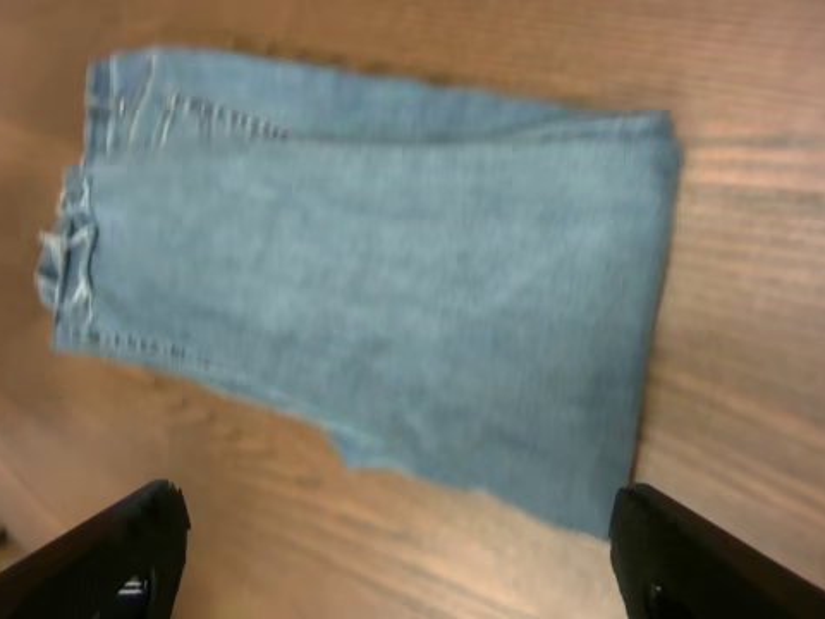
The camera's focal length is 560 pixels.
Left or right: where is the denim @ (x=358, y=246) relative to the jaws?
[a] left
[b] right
a
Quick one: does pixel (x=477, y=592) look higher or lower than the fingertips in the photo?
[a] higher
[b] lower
b
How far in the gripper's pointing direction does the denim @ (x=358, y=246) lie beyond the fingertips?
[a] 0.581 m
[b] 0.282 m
b
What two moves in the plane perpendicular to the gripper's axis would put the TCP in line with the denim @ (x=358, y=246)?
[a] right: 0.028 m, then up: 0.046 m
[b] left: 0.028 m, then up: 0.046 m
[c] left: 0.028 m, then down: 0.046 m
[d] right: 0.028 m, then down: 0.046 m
c
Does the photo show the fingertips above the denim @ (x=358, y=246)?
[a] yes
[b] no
b
